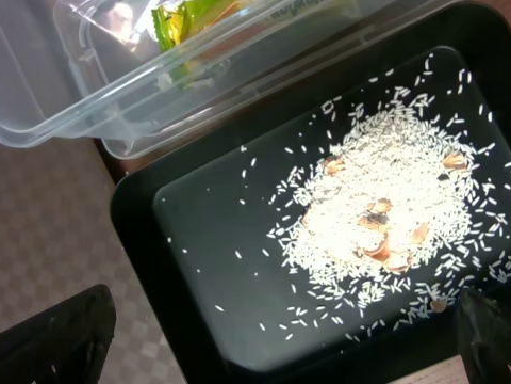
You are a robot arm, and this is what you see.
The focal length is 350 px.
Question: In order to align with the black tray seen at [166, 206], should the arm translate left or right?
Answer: left

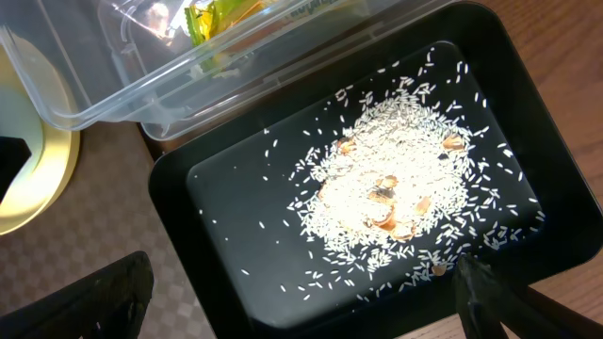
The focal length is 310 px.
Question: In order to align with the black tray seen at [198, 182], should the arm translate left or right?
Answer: left

